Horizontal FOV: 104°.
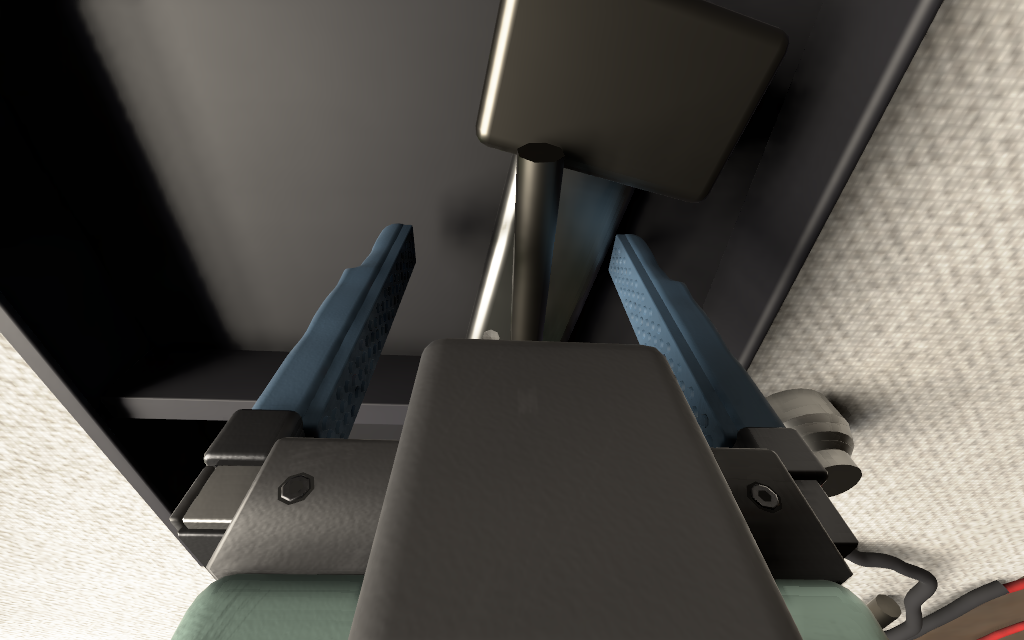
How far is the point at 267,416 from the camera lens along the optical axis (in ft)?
0.248

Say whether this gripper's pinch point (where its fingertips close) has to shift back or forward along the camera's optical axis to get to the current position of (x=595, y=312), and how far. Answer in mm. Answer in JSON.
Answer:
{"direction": "forward", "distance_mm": 41}

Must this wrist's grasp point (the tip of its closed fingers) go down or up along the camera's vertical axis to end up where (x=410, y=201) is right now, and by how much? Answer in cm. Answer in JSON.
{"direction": "up", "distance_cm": 2.1}

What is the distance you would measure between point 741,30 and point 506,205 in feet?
0.286

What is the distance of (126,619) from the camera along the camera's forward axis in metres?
0.449

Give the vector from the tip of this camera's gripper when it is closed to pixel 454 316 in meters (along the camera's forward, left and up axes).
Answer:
(0.041, 0.030, -0.028)

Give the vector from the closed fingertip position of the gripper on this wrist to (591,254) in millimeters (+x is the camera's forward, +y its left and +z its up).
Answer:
(2, -32, -2)

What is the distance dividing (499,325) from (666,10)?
0.127 m

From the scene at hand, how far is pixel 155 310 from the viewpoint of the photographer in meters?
0.202

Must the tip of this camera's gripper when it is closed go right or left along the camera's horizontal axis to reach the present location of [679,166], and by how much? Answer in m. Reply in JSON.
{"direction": "right", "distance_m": 0.051}

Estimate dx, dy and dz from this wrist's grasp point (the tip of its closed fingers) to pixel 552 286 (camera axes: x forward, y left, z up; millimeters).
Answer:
(11, -17, -15)

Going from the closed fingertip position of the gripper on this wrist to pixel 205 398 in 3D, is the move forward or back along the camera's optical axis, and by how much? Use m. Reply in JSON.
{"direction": "forward", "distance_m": 0.023}

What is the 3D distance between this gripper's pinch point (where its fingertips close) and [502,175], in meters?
0.030

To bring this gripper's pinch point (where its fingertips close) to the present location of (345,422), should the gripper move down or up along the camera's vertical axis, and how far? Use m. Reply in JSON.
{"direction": "down", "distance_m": 0.053}

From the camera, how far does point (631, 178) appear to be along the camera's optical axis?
129mm

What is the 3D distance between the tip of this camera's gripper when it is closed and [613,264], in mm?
41

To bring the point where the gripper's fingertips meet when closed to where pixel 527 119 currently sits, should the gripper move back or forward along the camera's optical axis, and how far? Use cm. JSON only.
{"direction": "back", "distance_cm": 4.8}

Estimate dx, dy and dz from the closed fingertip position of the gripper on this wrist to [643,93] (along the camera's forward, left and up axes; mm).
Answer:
(-51, -36, 35)

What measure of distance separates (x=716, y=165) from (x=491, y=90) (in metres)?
0.073

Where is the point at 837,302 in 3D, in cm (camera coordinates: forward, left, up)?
(21.5, -17.4, 0.9)
